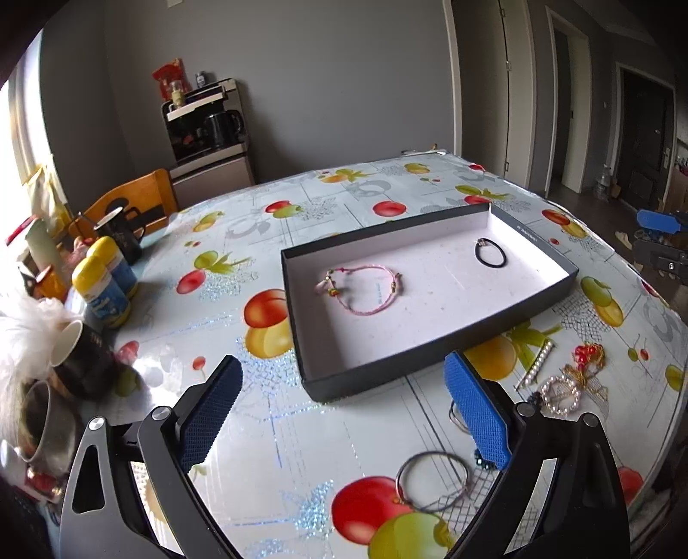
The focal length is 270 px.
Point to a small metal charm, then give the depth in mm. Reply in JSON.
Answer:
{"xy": [490, 254], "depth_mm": 297}

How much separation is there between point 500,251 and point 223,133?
123.7cm

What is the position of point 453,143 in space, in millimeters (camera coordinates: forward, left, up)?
(1504, -736, 954)

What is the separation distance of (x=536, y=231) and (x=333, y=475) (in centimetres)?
41.2

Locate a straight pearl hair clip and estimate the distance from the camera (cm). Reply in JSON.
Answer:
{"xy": [535, 362], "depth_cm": 18.1}

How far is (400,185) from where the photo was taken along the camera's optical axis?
0.497 m

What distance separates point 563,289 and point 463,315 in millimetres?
124

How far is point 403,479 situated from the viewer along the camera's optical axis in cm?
14.0

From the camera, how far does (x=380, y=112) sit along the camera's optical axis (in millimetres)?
1279

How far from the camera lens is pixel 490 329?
7.78 inches

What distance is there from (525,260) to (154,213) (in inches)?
33.61

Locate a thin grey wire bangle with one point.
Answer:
(432, 480)

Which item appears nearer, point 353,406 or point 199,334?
point 353,406

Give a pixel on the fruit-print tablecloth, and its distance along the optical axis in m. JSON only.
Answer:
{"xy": [301, 452], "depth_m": 0.165}

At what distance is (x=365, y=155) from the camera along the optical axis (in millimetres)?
1429

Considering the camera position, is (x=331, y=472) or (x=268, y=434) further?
(x=268, y=434)

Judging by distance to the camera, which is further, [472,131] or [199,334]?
[472,131]

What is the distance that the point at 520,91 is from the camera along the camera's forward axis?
1401 mm

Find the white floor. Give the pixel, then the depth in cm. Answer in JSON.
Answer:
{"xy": [451, 283], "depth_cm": 26.9}

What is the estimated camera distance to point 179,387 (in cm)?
21.3

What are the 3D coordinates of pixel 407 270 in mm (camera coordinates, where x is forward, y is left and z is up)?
(295, -71, 16)

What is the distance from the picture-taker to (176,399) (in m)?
0.202

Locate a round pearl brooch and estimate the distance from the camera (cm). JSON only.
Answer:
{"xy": [560, 394], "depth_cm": 15.4}
